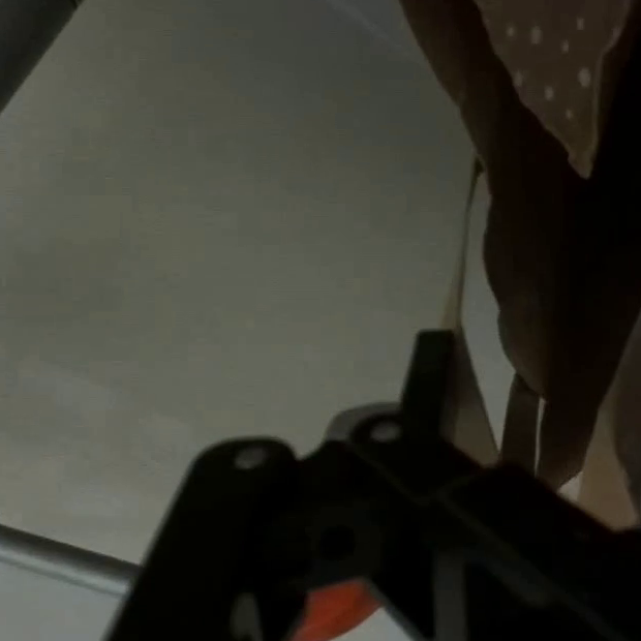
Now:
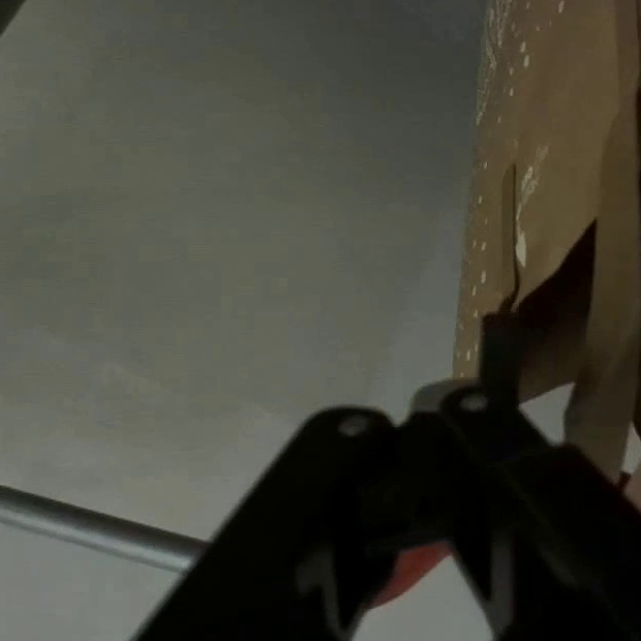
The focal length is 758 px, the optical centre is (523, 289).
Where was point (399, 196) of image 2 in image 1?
[403, 240]
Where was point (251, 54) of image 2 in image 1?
[262, 103]
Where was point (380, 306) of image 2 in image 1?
[382, 348]
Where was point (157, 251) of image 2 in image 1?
[164, 294]
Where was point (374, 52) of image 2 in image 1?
[382, 100]
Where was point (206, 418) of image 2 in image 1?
hidden
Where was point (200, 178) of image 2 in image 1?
[208, 223]
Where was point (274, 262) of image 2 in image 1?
[278, 304]
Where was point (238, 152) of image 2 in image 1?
[246, 198]
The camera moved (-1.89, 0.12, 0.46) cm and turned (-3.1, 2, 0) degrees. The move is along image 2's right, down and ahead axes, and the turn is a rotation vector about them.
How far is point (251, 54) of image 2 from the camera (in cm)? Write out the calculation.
In image 1: (262, 103)
Lens distortion: small
Without the rotation = (262, 103) rotated by (3.1, -2, 0) degrees = (228, 56)
Shift in x = 228 − 251 = -23 px
Pixels from centre = 228 − 523 = -295 px
Depth = (focal length × move right − pixels from centre × move ahead) ÷ shift = (758 × (-1.89) − (-295) × 0.46) ÷ (-23) = (-1432.62 − (-135.7)) ÷ (-23) = -1296.92 ÷ (-23) = 56.4 cm
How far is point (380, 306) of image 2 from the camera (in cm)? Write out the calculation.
In image 1: (382, 348)
Lens distortion: small
Without the rotation = (382, 348) rotated by (3.1, -2, 0) degrees = (355, 307)
Shift in x = 355 − 380 = -25 px
Pixels from centre = 355 − 523 = -168 px
Depth = (focal length × move right − pixels from centre × move ahead) ÷ shift = (758 × (-1.89) − (-168) × 0.46) ÷ (-25) = (-1432.62 − (-77.28)) ÷ (-25) = -1355.34 ÷ (-25) = 54.2 cm
